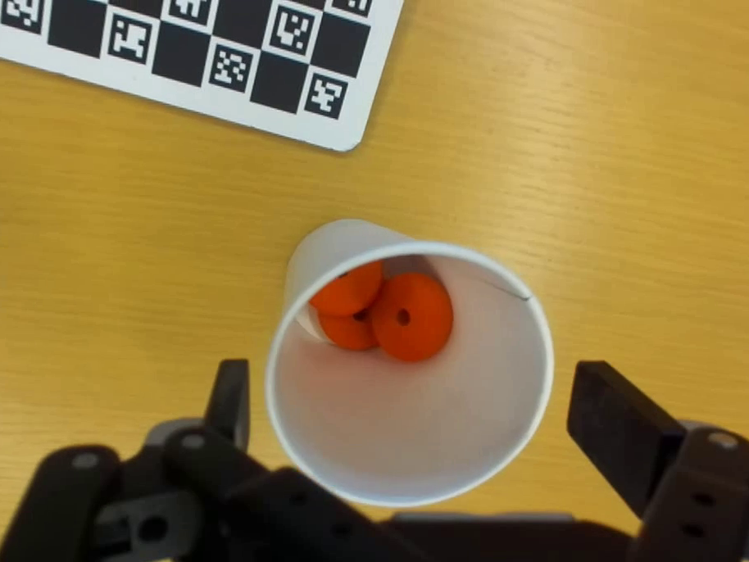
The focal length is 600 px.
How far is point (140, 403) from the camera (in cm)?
29.5
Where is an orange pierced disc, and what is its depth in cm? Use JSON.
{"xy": [346, 328], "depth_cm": 27.1}
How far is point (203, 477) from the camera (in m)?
0.104
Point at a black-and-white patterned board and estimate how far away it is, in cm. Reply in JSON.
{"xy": [269, 64], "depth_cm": 24.2}
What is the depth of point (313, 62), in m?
0.243
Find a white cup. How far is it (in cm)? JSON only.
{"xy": [400, 431], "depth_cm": 22.1}
